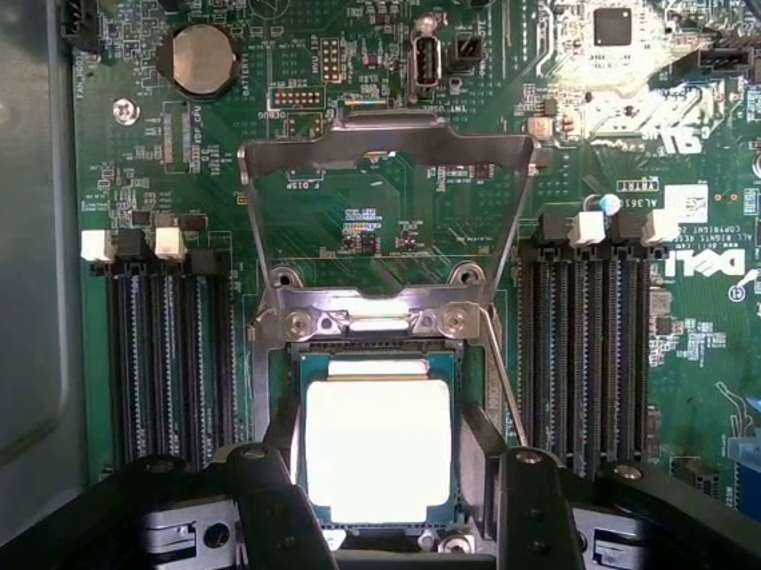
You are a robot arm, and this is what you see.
For my lab report, what is the width of the chip near (x=614, y=24)?
Answer: The span of the chip near (x=614, y=24) from edge to edge is 1.1cm.
